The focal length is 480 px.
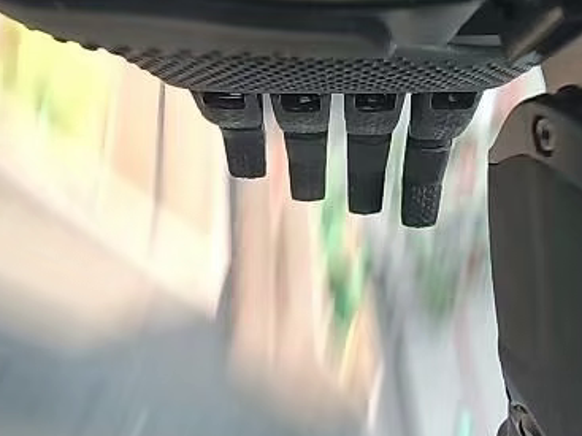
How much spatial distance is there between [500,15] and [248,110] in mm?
75

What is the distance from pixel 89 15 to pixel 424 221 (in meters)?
0.12

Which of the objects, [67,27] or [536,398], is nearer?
[67,27]

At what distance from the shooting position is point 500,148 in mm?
81

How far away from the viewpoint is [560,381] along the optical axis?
8.3cm

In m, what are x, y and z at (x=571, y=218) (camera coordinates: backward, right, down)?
(-0.066, 0.041, 0.000)

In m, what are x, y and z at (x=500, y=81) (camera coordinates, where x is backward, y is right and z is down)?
(-0.078, 0.035, -0.023)

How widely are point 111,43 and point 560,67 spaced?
61 millimetres

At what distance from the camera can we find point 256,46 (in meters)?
0.07

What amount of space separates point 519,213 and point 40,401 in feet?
1.36

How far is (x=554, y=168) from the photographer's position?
2.65 inches

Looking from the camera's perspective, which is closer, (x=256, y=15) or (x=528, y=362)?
(x=256, y=15)

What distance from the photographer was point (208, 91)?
10.4cm

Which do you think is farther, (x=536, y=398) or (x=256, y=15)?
(x=536, y=398)

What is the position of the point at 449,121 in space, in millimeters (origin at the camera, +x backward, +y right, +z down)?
(-121, 41, -25)

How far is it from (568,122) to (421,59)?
23mm

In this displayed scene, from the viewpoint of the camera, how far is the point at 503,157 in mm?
80

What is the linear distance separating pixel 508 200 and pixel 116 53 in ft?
0.22

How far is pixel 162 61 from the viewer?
0.08 meters

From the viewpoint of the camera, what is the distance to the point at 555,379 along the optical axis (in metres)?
0.08

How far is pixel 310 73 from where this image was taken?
0.09m
